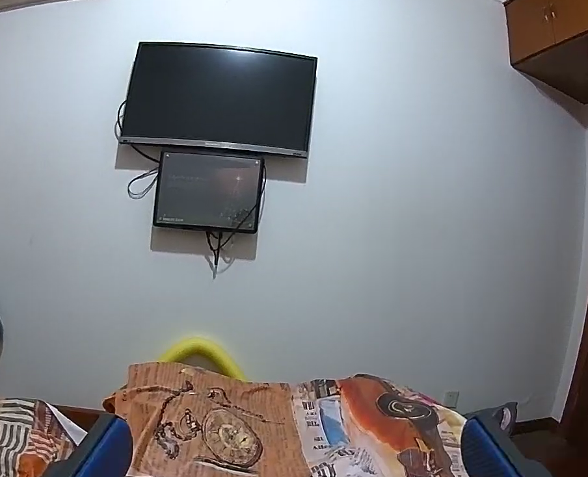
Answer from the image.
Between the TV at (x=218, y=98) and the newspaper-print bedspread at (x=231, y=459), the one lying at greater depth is the TV.
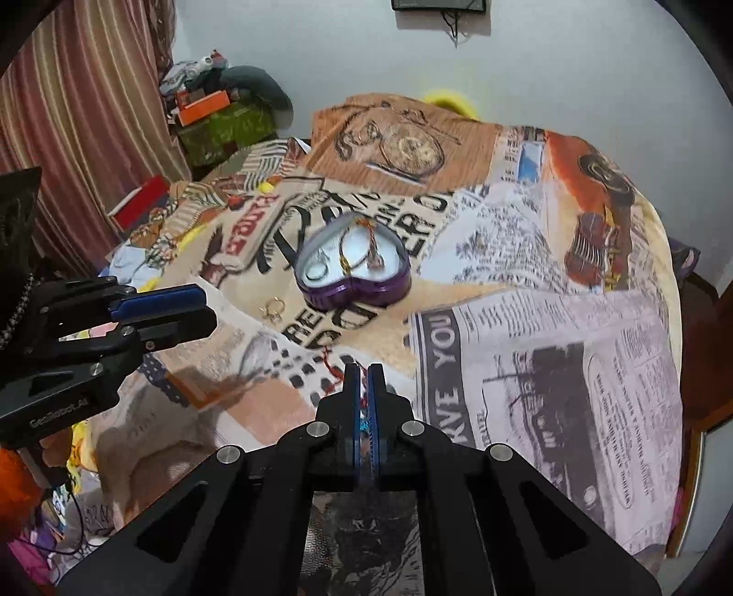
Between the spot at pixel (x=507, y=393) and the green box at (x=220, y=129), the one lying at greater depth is the green box at (x=220, y=129).
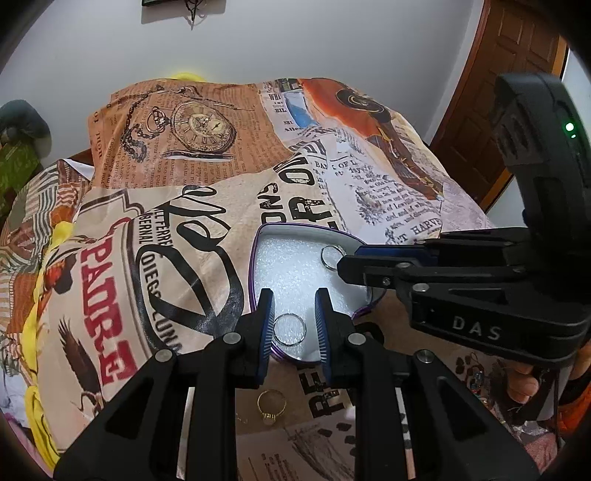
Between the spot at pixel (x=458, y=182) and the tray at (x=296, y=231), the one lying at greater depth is the spot at pixel (x=458, y=182).
